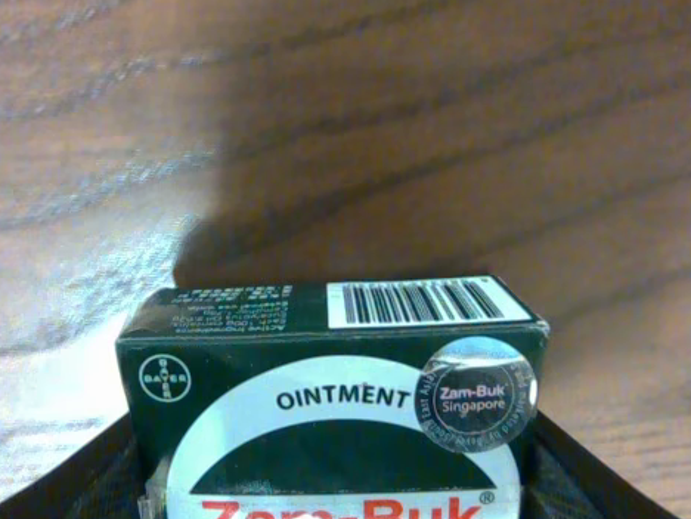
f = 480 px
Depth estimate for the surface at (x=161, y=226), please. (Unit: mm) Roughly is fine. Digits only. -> 89
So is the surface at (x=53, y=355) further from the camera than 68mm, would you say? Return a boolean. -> true
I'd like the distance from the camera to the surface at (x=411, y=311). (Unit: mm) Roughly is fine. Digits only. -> 76
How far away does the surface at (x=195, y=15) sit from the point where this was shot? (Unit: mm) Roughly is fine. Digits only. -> 77
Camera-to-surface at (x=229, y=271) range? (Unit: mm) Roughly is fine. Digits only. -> 91
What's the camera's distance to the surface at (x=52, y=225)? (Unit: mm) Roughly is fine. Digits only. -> 89
